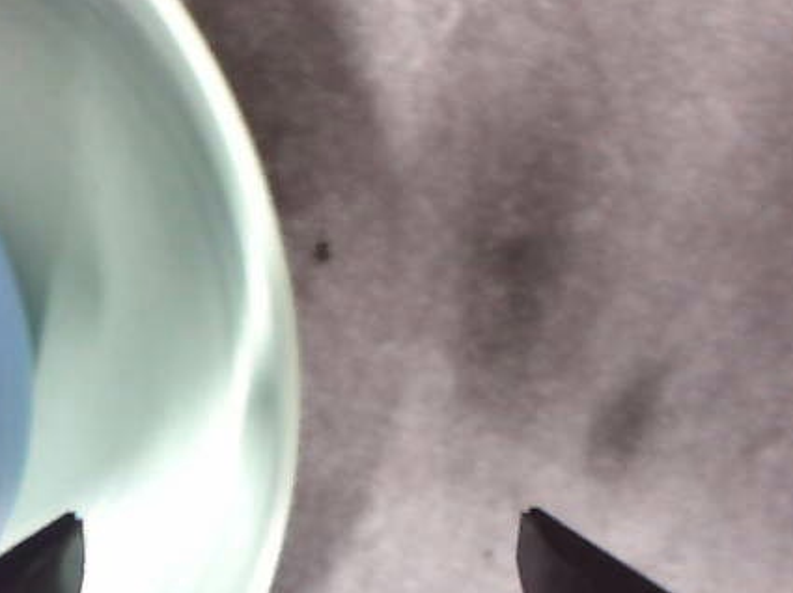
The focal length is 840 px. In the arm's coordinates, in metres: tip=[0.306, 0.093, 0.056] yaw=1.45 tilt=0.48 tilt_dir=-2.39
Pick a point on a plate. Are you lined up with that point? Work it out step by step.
Plate: pixel (12, 13)
Spot straight below the gripper: (365, 491)
Gap right in the image ≈ -0.068 m
Gap up in the image ≈ 0.087 m
Image right, in the arm's axes = (cos(yaw), sin(yaw)) = (cos(1.45), sin(1.45)) = (0.121, 0.993)
Image up, in the arm's axes = (-sin(yaw), cos(yaw)) = (-0.993, 0.121)
Move = gap right × image right + gap up × image up = -0.068 × (0.121, 0.993) + 0.087 × (-0.993, 0.121) = (-0.095, -0.057) m
Target = tip + move = (0.306, 0.093) + (-0.095, -0.057) = (0.211, 0.036) m
Length of the move = √((-0.095)² + (-0.057)²) = 0.111 m
Lined up (within 0.02 m)? 0.111 ≥ 0.02, so no
